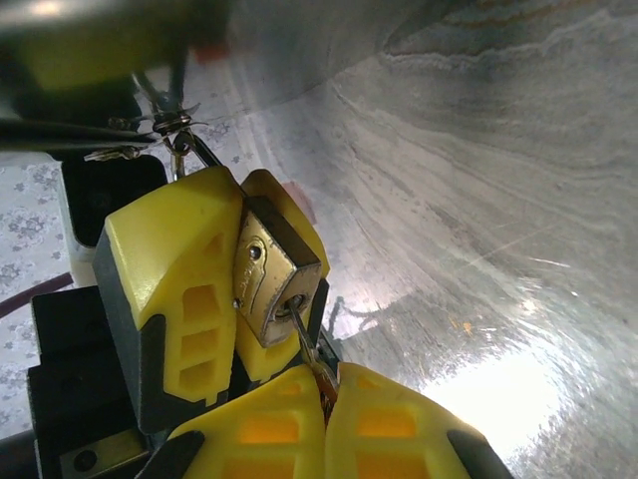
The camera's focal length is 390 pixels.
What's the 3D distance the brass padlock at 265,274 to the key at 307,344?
It comes to 1.9 centimetres.

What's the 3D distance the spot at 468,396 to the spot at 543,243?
It comes to 7.5 centimetres.

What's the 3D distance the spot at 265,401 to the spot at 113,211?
It comes to 12.0 centimetres.

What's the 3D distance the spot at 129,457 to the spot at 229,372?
It comes to 4.2 centimetres.

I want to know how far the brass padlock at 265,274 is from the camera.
Estimated at 9.1 centimetres.

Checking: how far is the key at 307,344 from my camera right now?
Looks like 9.1 centimetres.

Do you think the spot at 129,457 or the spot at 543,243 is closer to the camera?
Looks like the spot at 543,243.

